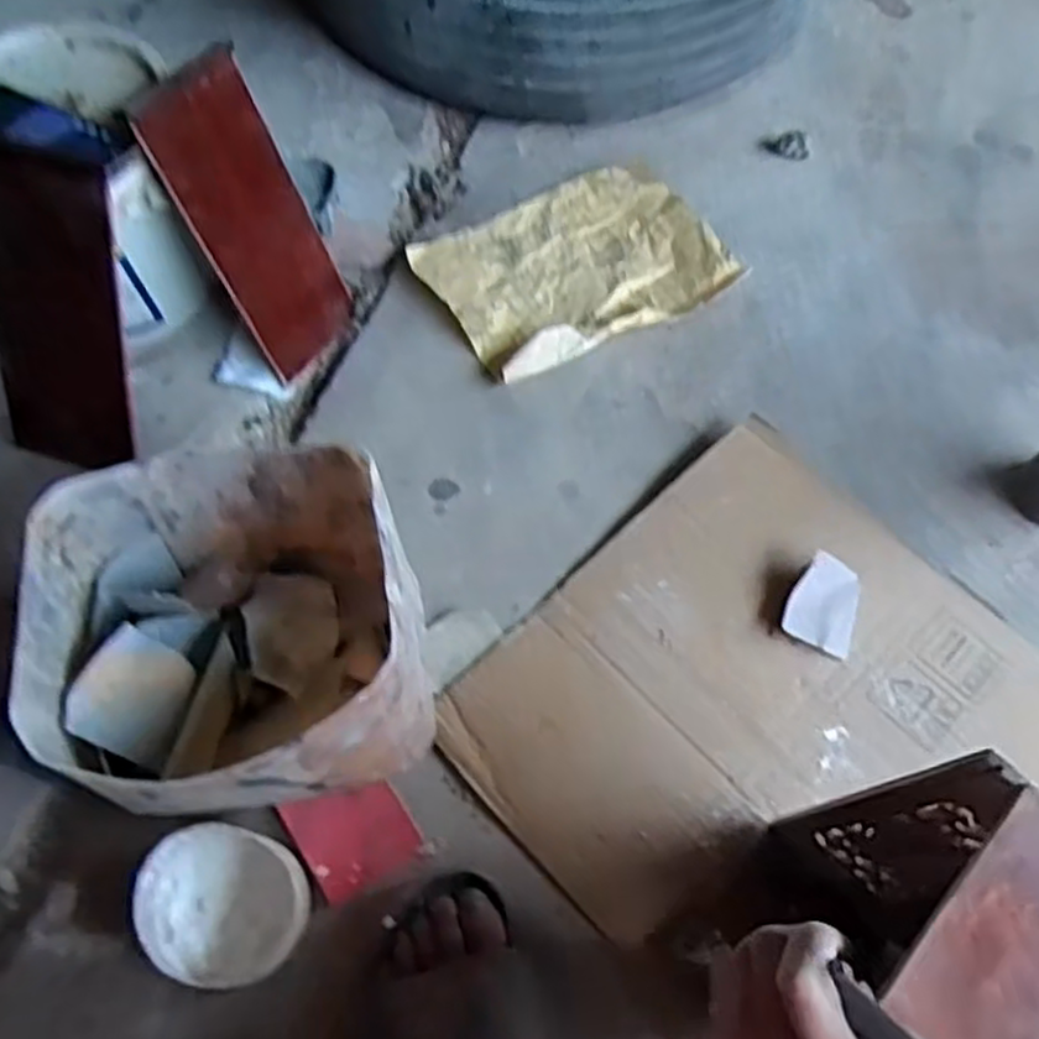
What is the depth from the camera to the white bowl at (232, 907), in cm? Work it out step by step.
Opposite edges: (131, 905), (311, 905)
Physical size across the line of sight ≈ 11.7 cm
Apparent size = 311 - 131 = 180 px
Focal length ≈ 910 px
Distance from the camera = focal length · physical size / apparent size = 910 · 11.7 / 180 = 59.1 cm
